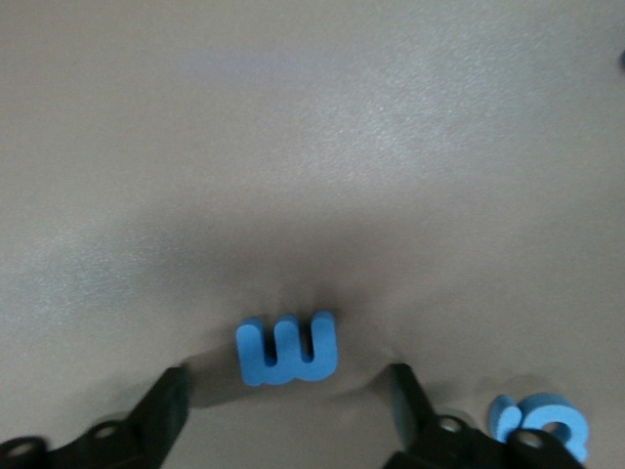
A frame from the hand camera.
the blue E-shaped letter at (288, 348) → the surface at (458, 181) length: 8.5 centimeters
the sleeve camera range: No sleeve in this image
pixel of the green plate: Not in the image
